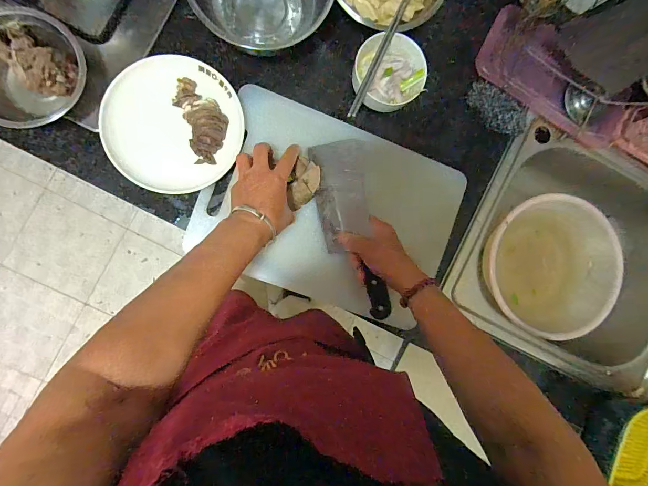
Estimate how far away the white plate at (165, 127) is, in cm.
50.0
